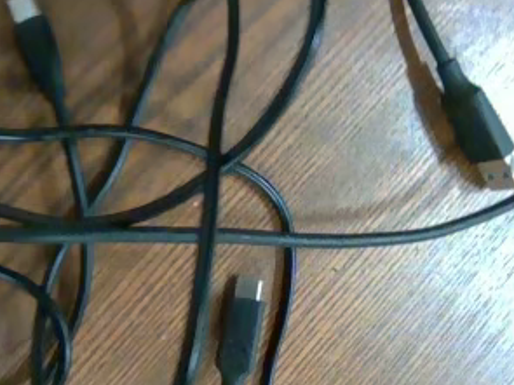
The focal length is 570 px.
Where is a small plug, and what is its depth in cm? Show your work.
Pixel: (485, 140)
Endpoints: (441, 62), (511, 189)
Apparent span = √((511 − 441)² + (189 − 62)²) = 145 px
Real span ≈ 5.2 cm
Distance = focal length × real span ÷ apparent span = 570 × 5.2 ÷ 145 = 20.4 cm
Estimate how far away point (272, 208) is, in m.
0.182
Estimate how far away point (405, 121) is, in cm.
19.1
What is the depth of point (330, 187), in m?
0.186
